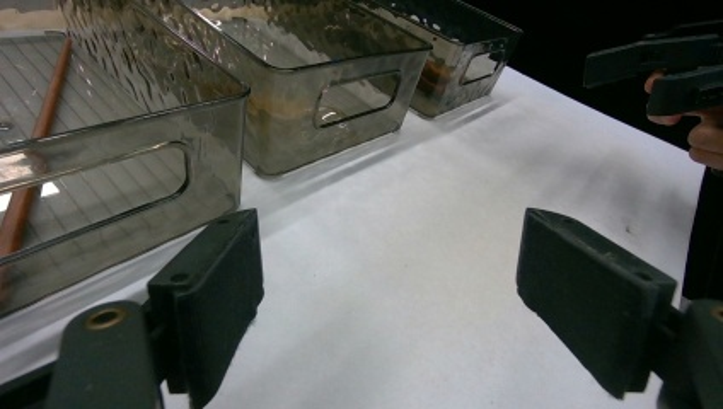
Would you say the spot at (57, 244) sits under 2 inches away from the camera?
no
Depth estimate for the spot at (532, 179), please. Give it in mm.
328 millimeters
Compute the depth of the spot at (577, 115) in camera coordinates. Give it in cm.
48.1 centimeters
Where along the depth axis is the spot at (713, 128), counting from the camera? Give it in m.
0.278 meters
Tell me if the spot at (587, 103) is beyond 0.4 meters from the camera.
yes
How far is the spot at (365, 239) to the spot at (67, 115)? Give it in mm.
209 millimeters
